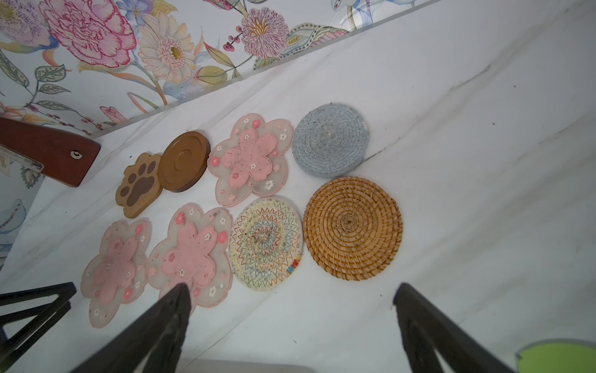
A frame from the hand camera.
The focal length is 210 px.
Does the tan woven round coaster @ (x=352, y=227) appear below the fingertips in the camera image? No.
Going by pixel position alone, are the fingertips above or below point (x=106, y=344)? Above.
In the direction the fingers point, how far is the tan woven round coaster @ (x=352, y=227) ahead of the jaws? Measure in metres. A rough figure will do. 0.12 m.
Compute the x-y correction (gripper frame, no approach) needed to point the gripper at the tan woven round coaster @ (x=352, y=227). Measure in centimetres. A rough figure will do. Right 7 cm and down 6 cm.
